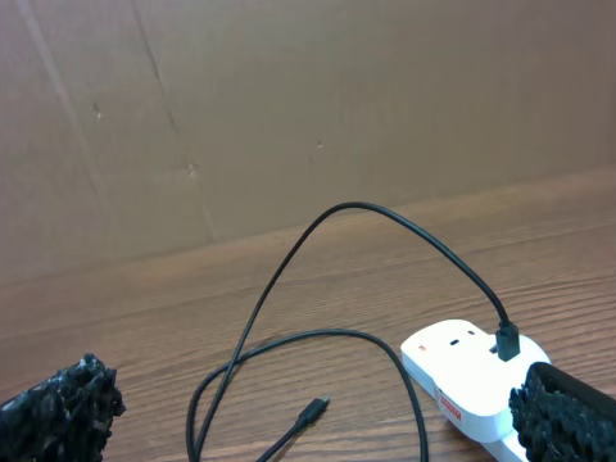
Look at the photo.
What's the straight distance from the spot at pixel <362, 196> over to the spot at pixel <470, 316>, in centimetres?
28.7

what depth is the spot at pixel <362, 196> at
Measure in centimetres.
62.1

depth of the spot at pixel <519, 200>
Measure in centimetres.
55.3

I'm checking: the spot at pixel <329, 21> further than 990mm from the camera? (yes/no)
no

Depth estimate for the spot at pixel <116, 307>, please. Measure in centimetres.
53.8

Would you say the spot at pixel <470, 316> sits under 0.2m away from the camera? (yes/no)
no

